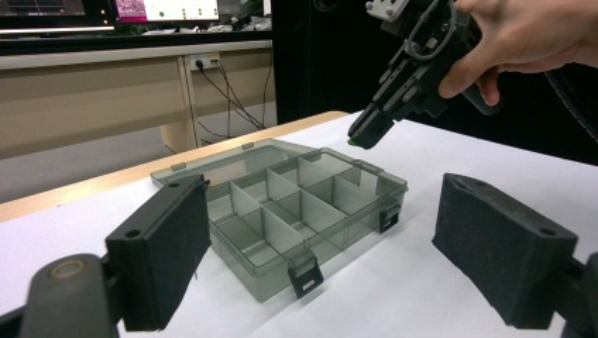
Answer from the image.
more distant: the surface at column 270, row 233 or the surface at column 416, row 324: The surface at column 270, row 233
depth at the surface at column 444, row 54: 9.5 in
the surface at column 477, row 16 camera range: 9.7 in
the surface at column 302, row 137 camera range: 22.4 in
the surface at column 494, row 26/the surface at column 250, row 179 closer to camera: The surface at column 494, row 26
